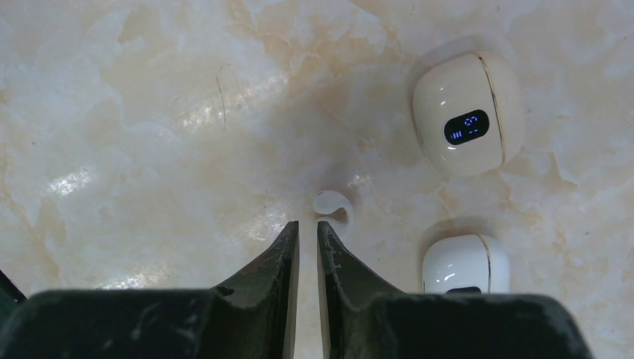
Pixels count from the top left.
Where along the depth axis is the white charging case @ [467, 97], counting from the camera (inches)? Looks like 5.3 inches.
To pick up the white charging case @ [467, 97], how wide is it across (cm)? Best guess: 4.4 centimeters.
